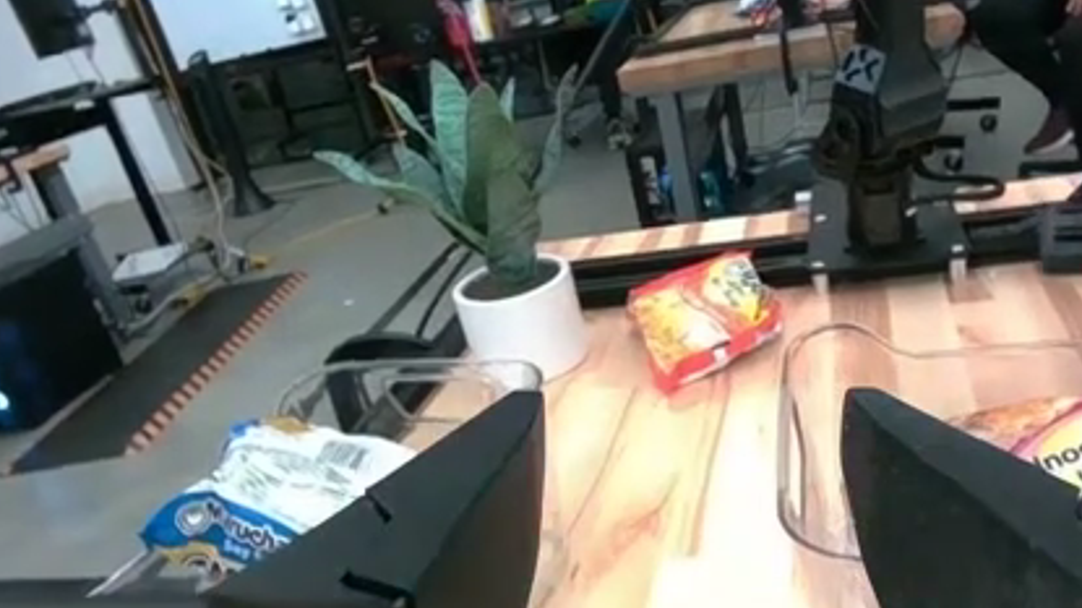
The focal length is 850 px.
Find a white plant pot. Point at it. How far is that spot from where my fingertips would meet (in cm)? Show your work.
Where the fingertips would meet: at (690, 427), depth ≈ 11.0 cm
White plant pot: at (527, 327), depth ≈ 66.7 cm
Ahead = object depth - fingertip depth = 66.7 - 11.0 = 55.7 cm
Right of the fingertips ≈ -7.7 cm
Down from the fingertips ≈ 1.9 cm
Straight-line distance = sqrt(ahead^2 + right^2 + down^2) = sqrt(55.7^2 + (-7.7)^2 + 1.9^2) = 56.3 cm
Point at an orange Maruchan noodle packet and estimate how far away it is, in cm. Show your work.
Location: (705, 314)
Opposite edges: (644, 344), (765, 289)
Span in pixels = sqrt((765 - 644)^2 + (344 - 289)^2) = 133 px
Actual span ≈ 10.9 cm
Depth = focal length * actual span / span in pixels = 850 * 10.9 / 133 = 69.7 cm
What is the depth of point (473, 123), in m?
0.607
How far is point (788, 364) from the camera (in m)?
0.631
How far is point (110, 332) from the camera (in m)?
3.341
